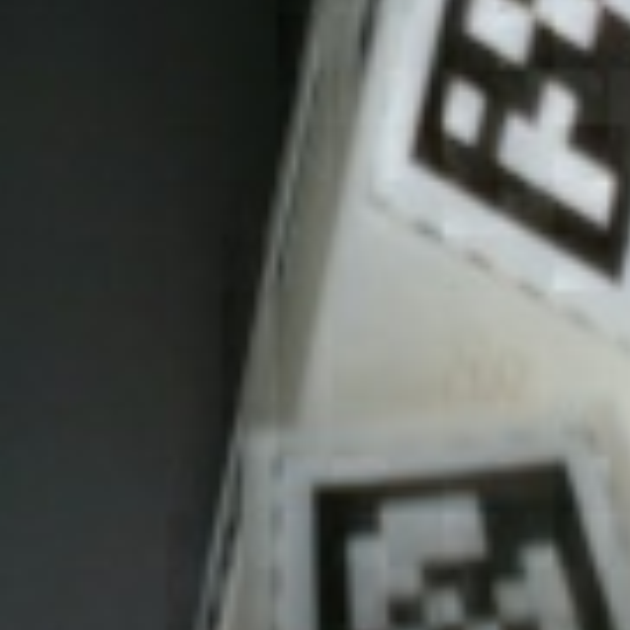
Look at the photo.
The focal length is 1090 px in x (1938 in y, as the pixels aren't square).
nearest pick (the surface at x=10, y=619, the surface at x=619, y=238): The surface at x=619, y=238.
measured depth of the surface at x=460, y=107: 9.4 cm.
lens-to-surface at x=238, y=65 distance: 19.4 cm.
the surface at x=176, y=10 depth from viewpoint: 19.2 cm.
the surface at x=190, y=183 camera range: 19.8 cm.
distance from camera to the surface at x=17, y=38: 19.4 cm.
